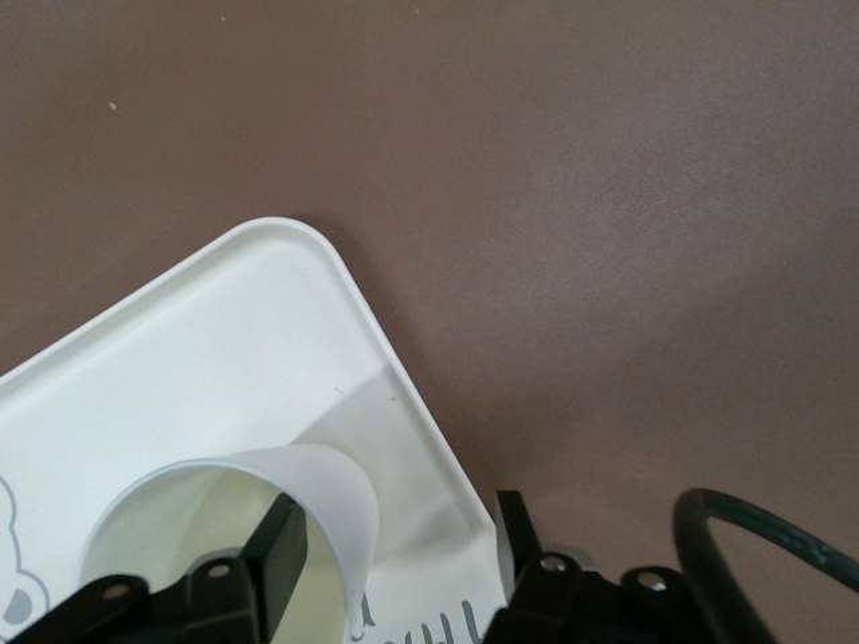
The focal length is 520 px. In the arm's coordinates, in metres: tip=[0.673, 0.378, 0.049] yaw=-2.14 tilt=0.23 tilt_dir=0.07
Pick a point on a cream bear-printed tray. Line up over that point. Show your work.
Cream bear-printed tray: at (201, 362)
Spot straight below the gripper: (421, 477)
Error right in the image ≈ -0.095 m
Error up in the image ≈ 0.048 m
Image right, in the arm's axes = (cos(yaw), sin(yaw)) = (cos(-2.14), sin(-2.14)) = (-0.539, -0.842)
Image up, in the arm's axes = (-sin(yaw), cos(yaw)) = (0.842, -0.539)
Move = error right × image right + error up × image up = -0.095 × (-0.539, -0.842) + 0.048 × (0.842, -0.539) = (0.092, 0.054) m
Goal = tip + move = (0.673, 0.378) + (0.092, 0.054) = (0.765, 0.432) m
Distance to move = √(0.092² + 0.054²) = 0.107 m
Already lined up (within 0.02 m)? 0.107 ≥ 0.02, so no
